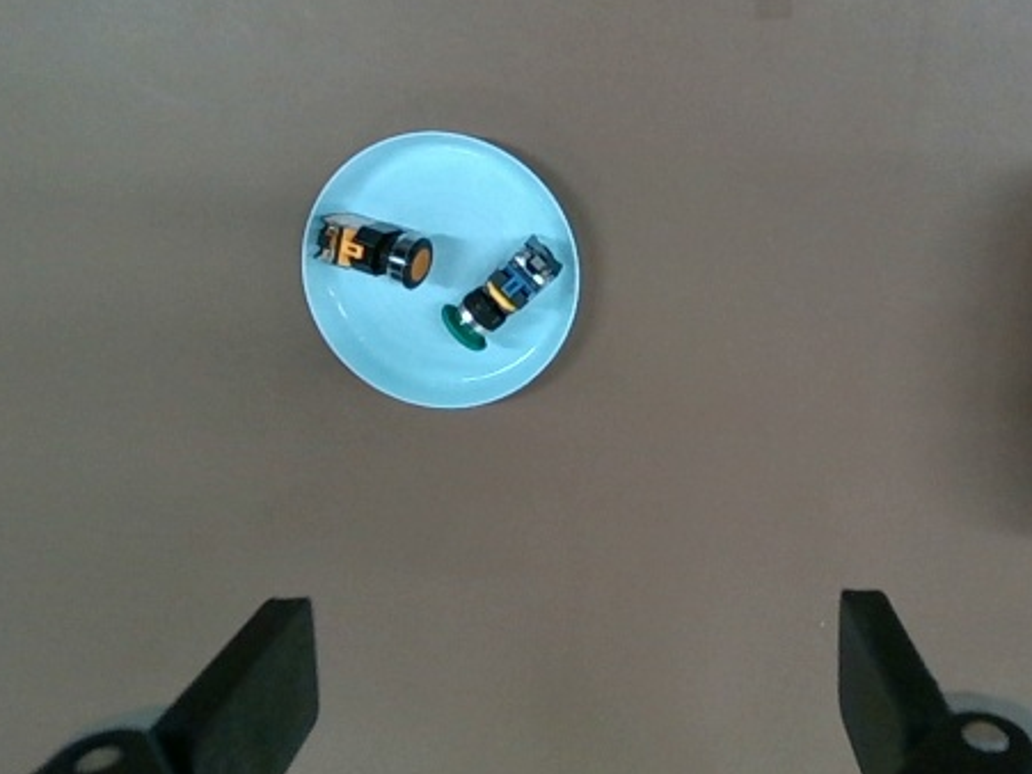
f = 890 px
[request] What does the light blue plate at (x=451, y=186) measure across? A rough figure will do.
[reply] around 0.19 m
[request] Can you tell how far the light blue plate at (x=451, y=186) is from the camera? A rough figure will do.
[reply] around 0.59 m
